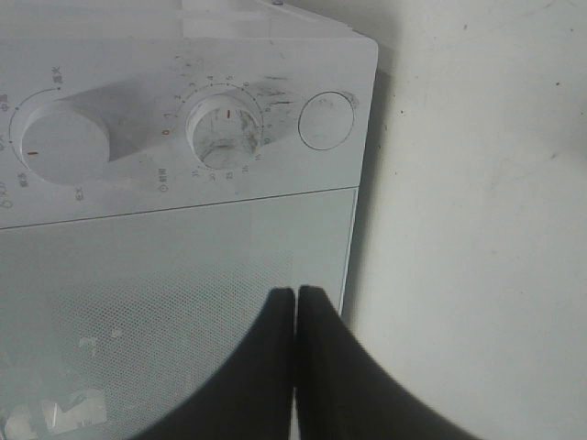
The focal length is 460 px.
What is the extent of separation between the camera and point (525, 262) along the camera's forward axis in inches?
7.96

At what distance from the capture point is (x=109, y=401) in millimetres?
309

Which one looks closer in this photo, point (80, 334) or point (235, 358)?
point (235, 358)

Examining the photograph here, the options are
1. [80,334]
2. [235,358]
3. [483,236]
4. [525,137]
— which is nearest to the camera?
[235,358]

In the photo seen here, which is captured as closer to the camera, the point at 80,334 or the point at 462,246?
the point at 462,246

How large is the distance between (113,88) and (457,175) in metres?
0.176

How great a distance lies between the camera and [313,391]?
8.2 centimetres

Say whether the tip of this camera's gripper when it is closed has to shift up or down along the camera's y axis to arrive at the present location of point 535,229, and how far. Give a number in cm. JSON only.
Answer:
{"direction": "up", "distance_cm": 2.0}

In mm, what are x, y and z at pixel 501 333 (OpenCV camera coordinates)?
(99, 62, 221)

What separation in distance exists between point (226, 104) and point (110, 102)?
0.180 ft

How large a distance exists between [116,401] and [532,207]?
0.281 metres

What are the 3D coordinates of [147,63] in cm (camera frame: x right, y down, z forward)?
(-7.0, -6.7, 22.0)

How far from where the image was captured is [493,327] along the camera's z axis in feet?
0.738

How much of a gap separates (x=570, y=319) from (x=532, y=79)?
0.097m

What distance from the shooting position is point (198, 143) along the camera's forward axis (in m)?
0.230

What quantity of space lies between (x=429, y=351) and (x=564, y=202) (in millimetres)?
135

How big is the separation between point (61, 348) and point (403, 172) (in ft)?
0.764

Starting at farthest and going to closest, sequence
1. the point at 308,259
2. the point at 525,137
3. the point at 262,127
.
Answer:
1. the point at 308,259
2. the point at 262,127
3. the point at 525,137

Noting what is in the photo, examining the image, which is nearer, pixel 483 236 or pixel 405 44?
pixel 483 236

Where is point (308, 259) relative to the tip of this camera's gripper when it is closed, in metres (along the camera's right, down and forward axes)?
(0.010, 0.008, 0.197)

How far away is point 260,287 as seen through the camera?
313 mm

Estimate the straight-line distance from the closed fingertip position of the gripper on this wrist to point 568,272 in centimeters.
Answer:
12.4

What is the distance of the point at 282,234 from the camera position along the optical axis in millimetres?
299

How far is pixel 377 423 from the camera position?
63 millimetres

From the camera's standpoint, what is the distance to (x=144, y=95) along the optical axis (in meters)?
0.227

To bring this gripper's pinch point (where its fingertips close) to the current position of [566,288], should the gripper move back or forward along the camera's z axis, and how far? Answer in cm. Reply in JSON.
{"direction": "forward", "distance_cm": 6.4}

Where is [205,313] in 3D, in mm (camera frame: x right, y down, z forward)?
(-59, 74, 307)
